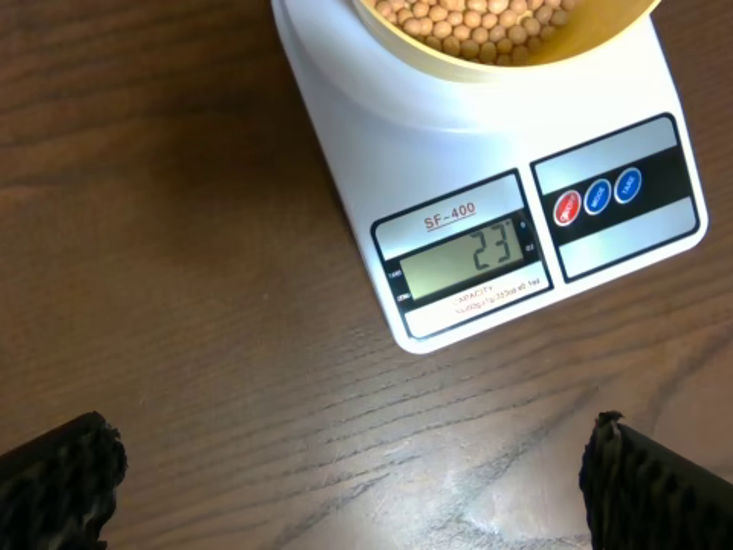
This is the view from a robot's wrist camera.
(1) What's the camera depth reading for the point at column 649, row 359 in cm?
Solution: 24.0 cm
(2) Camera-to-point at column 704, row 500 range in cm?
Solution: 6.9 cm
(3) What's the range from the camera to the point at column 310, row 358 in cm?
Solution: 22.9 cm
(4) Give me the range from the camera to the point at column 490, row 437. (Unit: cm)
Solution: 23.5 cm
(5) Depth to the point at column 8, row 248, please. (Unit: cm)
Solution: 21.8 cm
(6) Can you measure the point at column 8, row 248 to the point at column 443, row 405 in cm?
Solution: 21.0 cm
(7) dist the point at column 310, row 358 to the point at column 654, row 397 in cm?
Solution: 16.7 cm
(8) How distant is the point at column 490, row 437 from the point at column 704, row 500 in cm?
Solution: 17.3 cm
